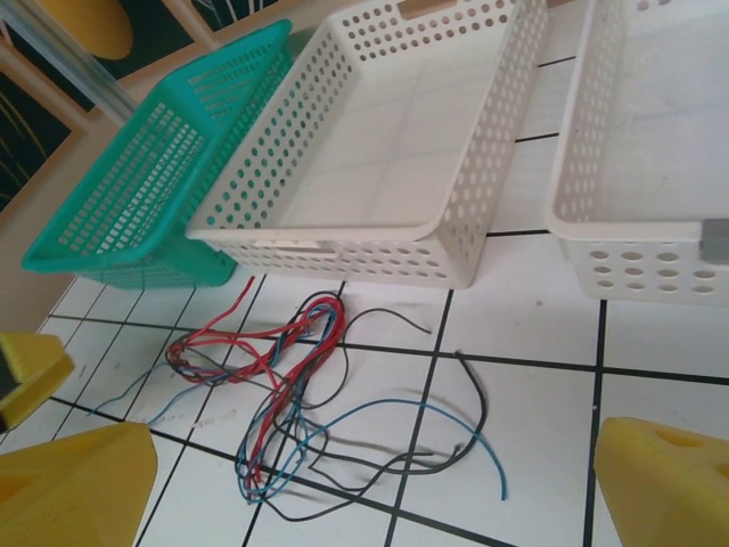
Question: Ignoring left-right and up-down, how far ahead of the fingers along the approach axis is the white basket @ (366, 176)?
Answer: 381 mm

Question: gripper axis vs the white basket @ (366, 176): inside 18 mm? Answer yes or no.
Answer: no

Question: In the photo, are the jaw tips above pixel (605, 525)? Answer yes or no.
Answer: yes

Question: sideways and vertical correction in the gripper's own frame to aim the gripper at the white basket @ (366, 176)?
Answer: 1 mm to the left, then 37 mm down

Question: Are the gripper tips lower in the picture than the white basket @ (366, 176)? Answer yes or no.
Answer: yes

